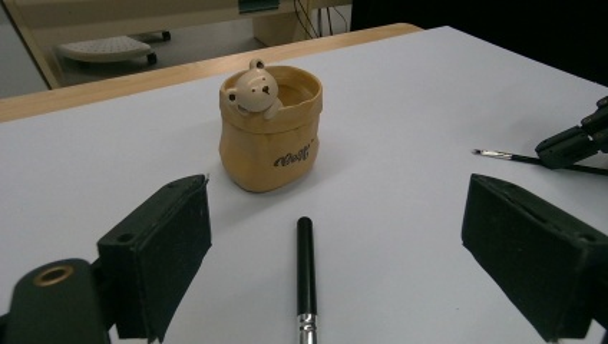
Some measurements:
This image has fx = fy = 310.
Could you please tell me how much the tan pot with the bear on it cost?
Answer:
I'm afraid the photo can't show what the pot cost.
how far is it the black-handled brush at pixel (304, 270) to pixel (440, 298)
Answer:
3.6 inches
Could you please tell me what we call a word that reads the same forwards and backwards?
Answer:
A palindrome
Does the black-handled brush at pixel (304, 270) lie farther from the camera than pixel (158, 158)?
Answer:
no
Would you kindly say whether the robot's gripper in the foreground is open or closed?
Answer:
It is open
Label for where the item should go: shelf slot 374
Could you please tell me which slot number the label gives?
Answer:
The label gives slot number 374.
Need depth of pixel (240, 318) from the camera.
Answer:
7.3 inches
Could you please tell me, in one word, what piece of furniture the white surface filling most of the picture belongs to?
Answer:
Table
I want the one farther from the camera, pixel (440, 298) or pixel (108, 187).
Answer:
pixel (108, 187)
